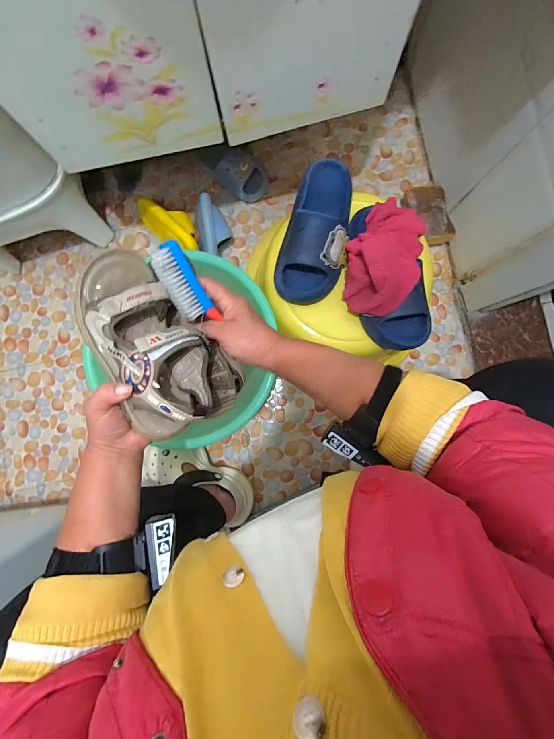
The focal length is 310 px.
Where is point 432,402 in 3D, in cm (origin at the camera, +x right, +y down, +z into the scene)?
(14.7, 3.1, 28.9)

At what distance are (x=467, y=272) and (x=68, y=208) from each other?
2.980 feet

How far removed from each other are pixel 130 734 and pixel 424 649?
15.5cm

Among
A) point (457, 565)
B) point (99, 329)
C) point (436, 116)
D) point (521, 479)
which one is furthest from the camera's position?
point (436, 116)

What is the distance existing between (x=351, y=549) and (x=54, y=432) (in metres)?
0.837

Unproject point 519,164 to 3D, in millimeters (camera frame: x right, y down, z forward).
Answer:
(415, -351, 524)

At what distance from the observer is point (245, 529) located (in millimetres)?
247

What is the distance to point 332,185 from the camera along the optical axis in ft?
1.853

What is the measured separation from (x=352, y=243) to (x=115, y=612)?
0.591 meters

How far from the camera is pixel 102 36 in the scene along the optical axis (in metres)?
0.344

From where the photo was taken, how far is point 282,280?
56.8cm

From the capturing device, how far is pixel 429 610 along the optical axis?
14.8 cm

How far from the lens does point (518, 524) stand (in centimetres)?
18.1

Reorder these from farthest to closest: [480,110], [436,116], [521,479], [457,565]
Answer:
[436,116] > [480,110] > [521,479] > [457,565]

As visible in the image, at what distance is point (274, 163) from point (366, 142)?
0.238 metres

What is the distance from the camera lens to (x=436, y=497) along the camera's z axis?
20.6cm

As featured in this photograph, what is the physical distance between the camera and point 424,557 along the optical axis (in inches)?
6.63

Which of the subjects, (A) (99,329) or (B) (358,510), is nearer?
(B) (358,510)

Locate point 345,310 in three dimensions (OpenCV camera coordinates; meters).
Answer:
(0.135, -0.116, 0.604)

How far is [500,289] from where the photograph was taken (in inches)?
24.74

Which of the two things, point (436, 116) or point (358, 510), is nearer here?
point (358, 510)

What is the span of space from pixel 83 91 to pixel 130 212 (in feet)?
1.388

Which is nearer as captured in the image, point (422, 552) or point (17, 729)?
point (422, 552)
